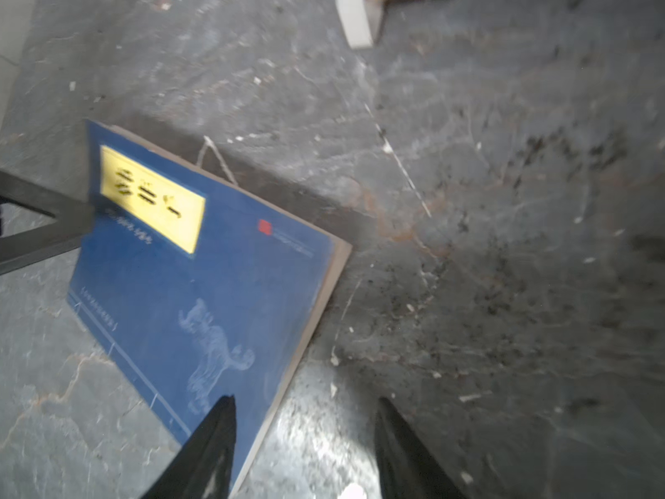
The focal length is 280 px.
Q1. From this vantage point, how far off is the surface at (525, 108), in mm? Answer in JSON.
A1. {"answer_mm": 118}

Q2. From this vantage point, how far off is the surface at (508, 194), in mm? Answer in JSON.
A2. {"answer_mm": 116}

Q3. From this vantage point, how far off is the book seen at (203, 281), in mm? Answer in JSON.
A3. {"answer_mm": 142}

